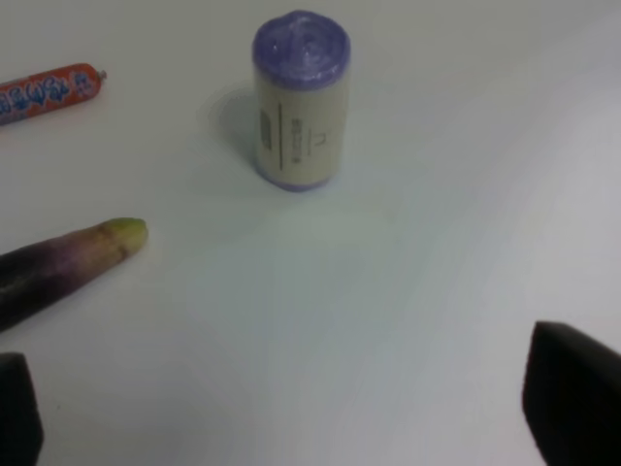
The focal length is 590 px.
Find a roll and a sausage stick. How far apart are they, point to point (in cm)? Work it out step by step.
Roll: at (300, 102), depth ≈ 36.8 cm
Sausage stick: at (44, 92), depth ≈ 47.1 cm
Difference across the image ≈ 20.6 cm
Depth difference = 47.1 - 36.8 = 10.3 cm
Total distance = √(difference across the image² + depth difference²) = √(20.6² + 10.3²) = 23.0 cm
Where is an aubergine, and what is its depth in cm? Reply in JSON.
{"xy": [69, 262], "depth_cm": 38.2}
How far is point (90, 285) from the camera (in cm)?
40.8
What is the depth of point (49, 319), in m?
0.394
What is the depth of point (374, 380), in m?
0.379
